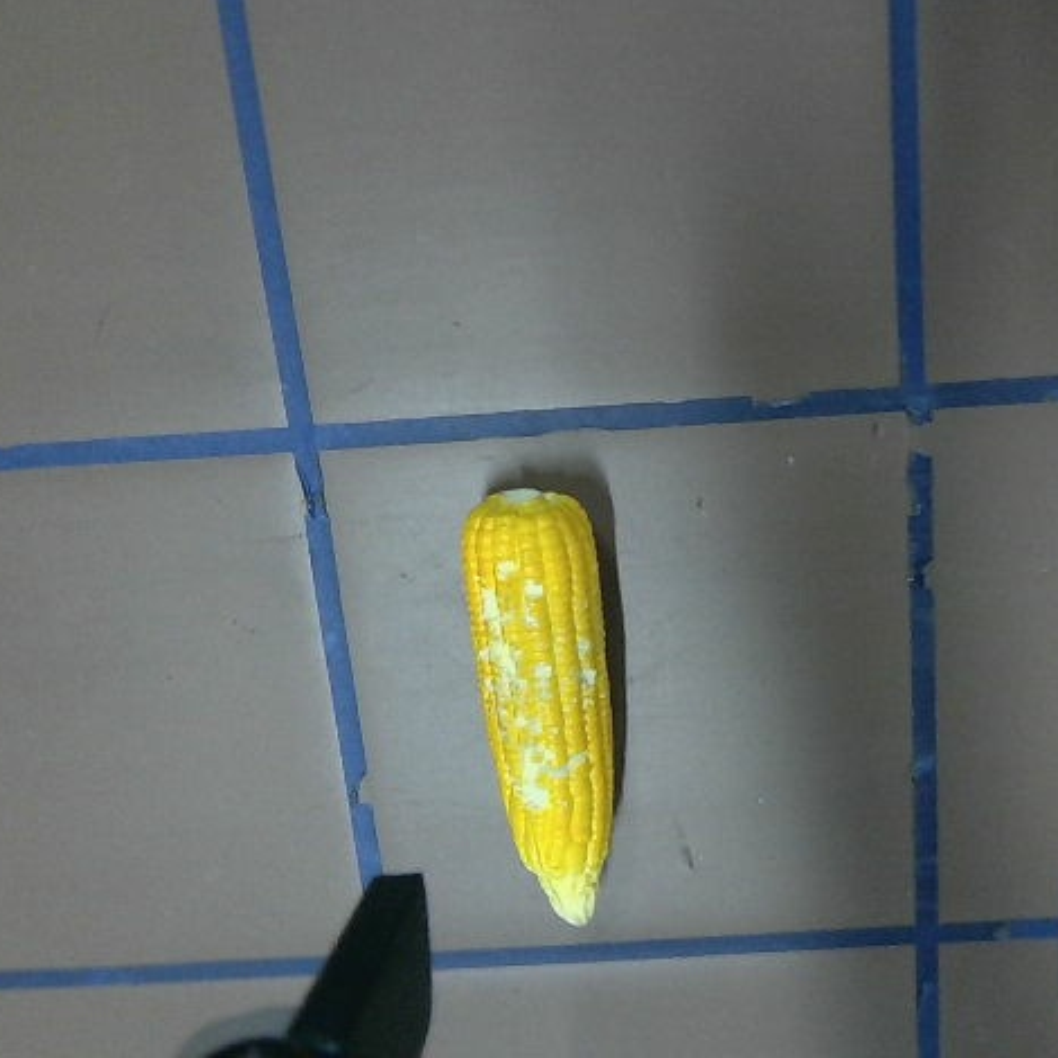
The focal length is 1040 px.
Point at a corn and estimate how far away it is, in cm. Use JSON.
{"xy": [532, 579], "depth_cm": 36.8}
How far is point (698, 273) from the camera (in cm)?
38.6
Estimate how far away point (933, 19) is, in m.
0.364
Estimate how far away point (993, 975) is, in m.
0.462
